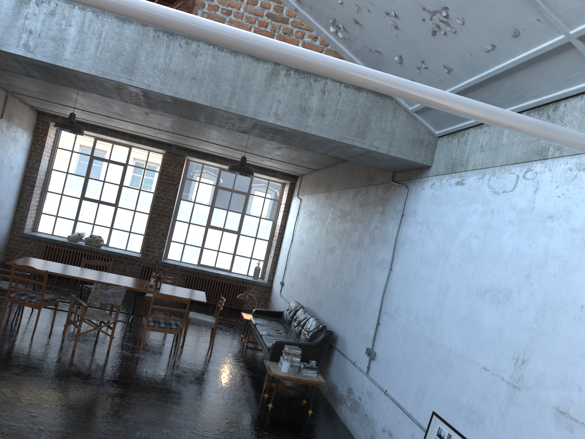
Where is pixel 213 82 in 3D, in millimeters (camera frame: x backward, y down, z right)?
(-5414, -1468, -839)

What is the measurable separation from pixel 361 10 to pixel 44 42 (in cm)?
317

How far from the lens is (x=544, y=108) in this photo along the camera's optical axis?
413 cm

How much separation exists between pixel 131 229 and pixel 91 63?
935 cm

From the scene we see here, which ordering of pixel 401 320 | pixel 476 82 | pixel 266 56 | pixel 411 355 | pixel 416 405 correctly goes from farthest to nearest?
pixel 401 320 > pixel 411 355 > pixel 416 405 > pixel 476 82 > pixel 266 56

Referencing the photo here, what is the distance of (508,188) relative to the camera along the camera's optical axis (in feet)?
14.3

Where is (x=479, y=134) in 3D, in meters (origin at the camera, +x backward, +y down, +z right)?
(-5.03, -0.84, 1.86)

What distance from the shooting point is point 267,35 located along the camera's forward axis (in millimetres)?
5621

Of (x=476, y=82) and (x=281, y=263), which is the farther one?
(x=281, y=263)

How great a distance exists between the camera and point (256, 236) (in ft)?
48.2

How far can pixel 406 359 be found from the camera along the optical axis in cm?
544

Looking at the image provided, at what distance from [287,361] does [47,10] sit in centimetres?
505

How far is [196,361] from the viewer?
7.99 meters

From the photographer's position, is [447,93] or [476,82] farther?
[476,82]

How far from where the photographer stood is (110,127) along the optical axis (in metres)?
12.7

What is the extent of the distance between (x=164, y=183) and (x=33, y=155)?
10.8 ft

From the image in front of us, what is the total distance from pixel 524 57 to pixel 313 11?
2420 mm

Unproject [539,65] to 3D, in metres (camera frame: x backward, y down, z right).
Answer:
(-3.81, -1.16, 1.86)

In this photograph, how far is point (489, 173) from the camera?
15.4 ft

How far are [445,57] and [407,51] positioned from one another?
0.46 metres

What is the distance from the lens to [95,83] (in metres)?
5.59

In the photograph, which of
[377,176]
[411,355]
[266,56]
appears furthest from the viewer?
[377,176]

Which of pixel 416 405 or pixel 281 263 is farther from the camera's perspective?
pixel 281 263
